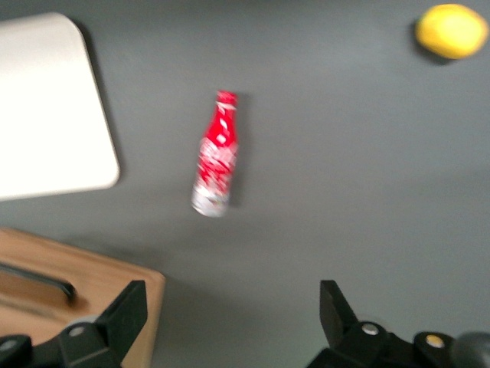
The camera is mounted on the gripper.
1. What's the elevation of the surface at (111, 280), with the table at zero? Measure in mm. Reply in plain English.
Relative to the table, the height of the surface at (111, 280) is 52 millimeters.
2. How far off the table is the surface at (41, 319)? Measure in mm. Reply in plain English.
Relative to the table, the height of the surface at (41, 319) is 160 millimeters.
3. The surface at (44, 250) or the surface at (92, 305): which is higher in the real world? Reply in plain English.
The one that's higher is the surface at (92, 305).
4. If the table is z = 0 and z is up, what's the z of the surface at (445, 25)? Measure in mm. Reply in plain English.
Relative to the table, the height of the surface at (445, 25) is 43 millimeters.
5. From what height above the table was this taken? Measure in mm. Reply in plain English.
The camera is 467 millimeters above the table.
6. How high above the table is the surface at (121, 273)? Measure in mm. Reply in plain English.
Relative to the table, the height of the surface at (121, 273) is 26 millimeters.
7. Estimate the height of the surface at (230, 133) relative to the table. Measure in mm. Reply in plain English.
Relative to the table, the height of the surface at (230, 133) is 39 millimeters.
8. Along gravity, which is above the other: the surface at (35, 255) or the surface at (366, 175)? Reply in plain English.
The one that's higher is the surface at (35, 255).
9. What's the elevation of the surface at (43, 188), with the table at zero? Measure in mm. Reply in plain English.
Relative to the table, the height of the surface at (43, 188) is 0 millimeters.
